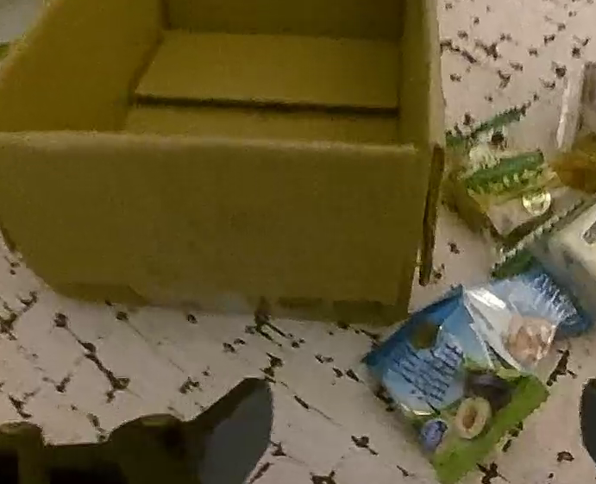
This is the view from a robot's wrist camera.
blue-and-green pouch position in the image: (467, 377)
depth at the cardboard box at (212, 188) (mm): 191
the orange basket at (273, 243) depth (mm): Orange basket not found.
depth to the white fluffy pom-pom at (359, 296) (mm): White fluffy pom-pom not found.
